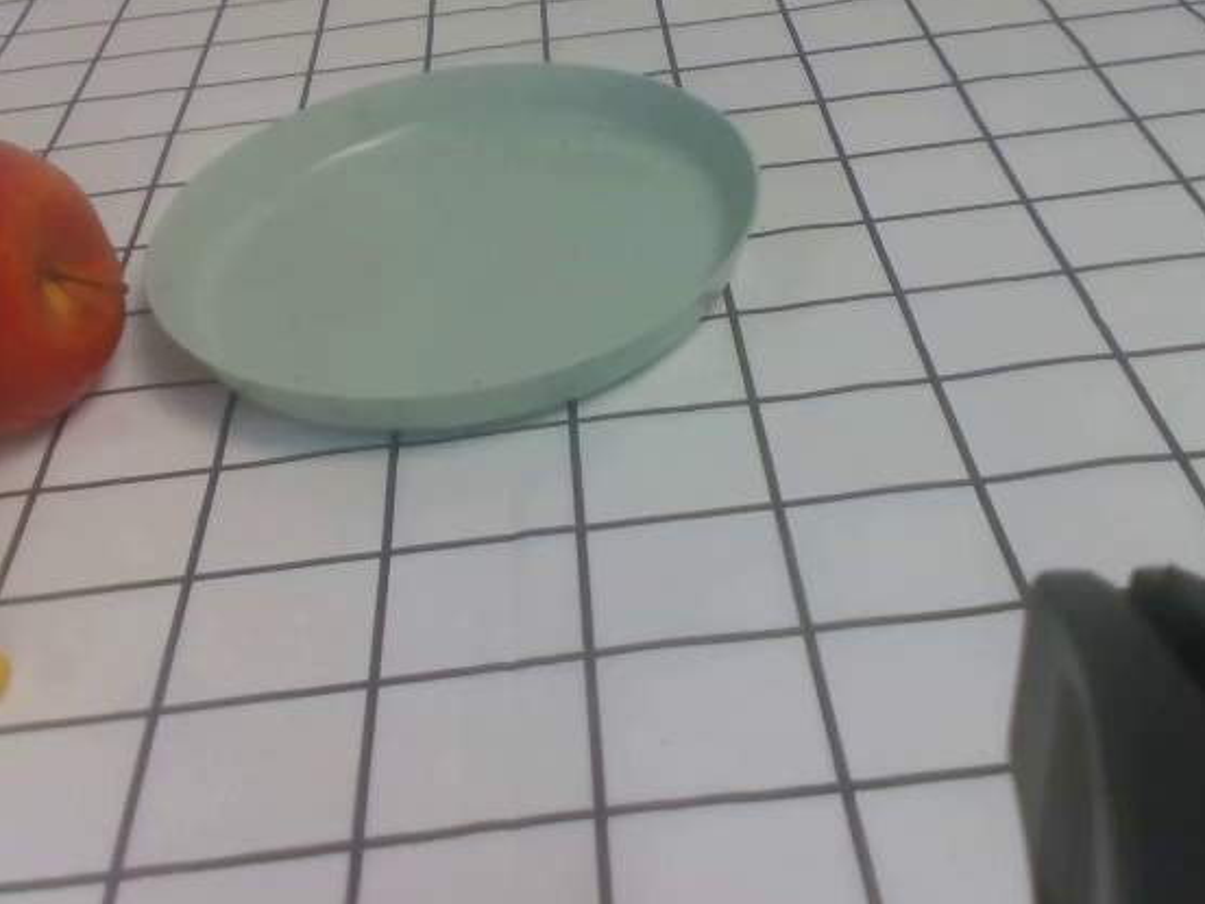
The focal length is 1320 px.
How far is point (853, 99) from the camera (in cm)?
47.9
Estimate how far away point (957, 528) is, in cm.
32.4
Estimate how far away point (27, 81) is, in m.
0.553
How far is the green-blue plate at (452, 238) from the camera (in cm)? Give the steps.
True span ~ 18.5 cm
Edge pixels: (146, 297), (756, 207)
Apparent span = sqrt((756 - 146)**2 + (297 - 207)**2) = 617 px
Distance from the camera = focal length * true span / apparent span = 1320 * 18.5 / 617 = 39.6 cm
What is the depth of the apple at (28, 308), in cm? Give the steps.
True span ~ 7.7 cm
Edge pixels: (28, 153), (28, 434)
Apparent span = 434 - 153 = 281 px
Distance from the camera = focal length * true span / apparent span = 1320 * 7.7 / 281 = 36.2 cm
